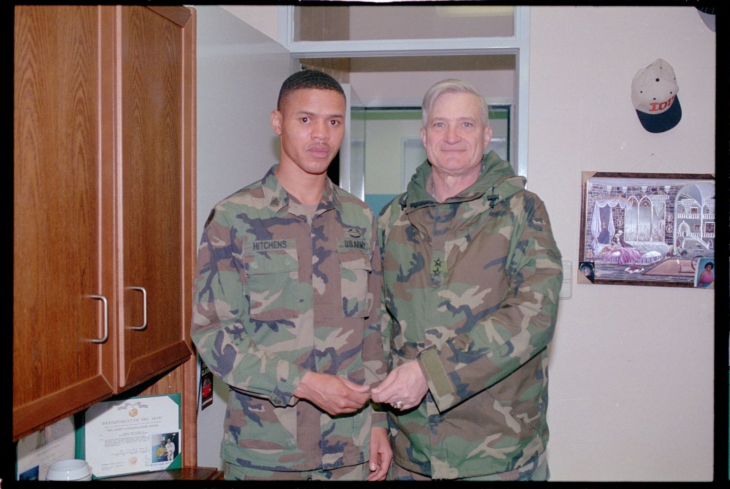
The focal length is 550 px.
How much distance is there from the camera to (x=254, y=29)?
2.09 meters

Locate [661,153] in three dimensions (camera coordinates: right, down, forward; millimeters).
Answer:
(1290, -398, 2387)

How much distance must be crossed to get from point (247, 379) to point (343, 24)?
79.9 inches

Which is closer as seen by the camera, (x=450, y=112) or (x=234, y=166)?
(x=450, y=112)

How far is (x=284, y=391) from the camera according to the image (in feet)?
4.36

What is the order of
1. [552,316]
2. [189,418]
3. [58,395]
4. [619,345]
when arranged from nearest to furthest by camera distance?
[58,395], [552,316], [189,418], [619,345]

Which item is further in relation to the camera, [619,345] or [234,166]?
[619,345]

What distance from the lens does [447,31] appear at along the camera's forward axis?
2.58 metres

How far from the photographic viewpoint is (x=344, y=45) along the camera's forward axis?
8.41 feet

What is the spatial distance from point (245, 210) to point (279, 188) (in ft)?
0.39

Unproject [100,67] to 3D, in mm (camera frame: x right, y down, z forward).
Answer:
(-548, -365, 1135)

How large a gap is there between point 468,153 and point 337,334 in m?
0.61

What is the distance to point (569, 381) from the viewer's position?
7.91 feet

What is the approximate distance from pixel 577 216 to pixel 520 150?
38cm

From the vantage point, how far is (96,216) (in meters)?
1.14

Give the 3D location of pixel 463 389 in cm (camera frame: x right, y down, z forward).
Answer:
(24, 36, 134)

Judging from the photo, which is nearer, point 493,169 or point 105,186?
point 105,186

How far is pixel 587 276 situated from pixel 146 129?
1.90 m

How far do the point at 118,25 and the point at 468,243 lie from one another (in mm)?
986

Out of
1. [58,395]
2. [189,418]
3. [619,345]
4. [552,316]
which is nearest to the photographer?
[58,395]

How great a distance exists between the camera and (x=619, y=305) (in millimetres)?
2402

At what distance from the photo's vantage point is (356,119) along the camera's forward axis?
3980 millimetres

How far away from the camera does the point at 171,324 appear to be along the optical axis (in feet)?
4.83
